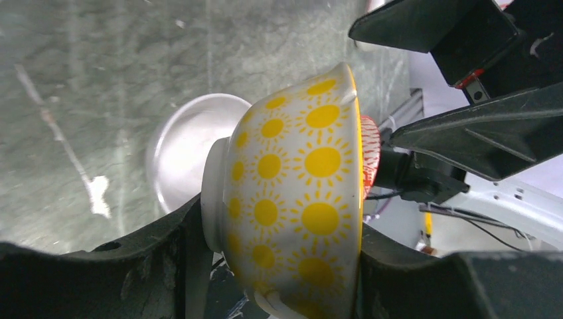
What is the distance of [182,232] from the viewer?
9.2cm

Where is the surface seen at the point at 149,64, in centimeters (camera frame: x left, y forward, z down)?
(10.4, 22.6, -7.6)

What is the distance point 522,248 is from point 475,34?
676 millimetres

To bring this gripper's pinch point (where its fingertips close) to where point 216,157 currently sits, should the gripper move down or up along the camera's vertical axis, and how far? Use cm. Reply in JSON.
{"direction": "up", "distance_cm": 1.9}

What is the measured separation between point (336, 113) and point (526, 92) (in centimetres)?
11.6

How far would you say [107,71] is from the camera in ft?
0.675

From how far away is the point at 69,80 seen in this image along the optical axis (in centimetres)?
19.0

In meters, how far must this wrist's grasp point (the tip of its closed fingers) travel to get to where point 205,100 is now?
0.100

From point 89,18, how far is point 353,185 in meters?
0.217

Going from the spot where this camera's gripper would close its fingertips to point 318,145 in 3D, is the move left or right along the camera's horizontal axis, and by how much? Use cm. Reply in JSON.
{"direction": "right", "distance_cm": 1.7}

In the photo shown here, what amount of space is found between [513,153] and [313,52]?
0.871 ft

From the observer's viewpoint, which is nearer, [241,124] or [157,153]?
[241,124]

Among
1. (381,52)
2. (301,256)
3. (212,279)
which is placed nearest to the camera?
(301,256)

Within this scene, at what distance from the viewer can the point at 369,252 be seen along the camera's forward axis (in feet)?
0.235

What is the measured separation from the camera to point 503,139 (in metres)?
0.157

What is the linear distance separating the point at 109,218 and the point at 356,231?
0.210m

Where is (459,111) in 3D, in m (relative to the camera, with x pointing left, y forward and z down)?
(-0.091, 0.145, -0.025)

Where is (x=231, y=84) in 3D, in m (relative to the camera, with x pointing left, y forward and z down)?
(0.049, 0.284, -0.077)

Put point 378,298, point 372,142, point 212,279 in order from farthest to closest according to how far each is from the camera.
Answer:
point 372,142 → point 212,279 → point 378,298

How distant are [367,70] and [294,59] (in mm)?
184

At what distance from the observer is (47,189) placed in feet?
0.621

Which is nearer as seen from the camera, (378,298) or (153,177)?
(378,298)

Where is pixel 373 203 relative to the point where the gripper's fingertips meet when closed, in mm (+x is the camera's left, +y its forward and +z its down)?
(-183, 397, 62)

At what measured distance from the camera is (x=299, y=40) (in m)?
0.347

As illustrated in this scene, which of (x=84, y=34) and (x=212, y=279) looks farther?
(x=212, y=279)

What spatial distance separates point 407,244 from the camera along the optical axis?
2.399 ft

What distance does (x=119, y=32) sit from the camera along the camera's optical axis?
20.8cm
